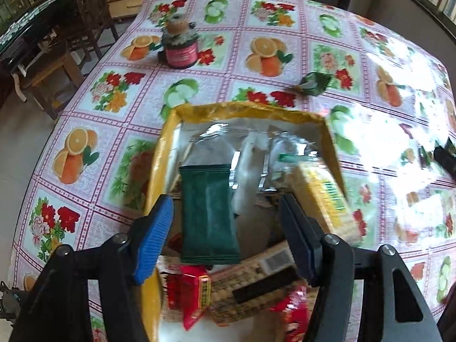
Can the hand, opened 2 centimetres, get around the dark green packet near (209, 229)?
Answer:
no
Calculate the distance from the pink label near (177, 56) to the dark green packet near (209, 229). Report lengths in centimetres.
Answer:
That's roughly 25.3 centimetres.
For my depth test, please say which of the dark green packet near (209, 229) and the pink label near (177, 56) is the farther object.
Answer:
The pink label sits farther back.
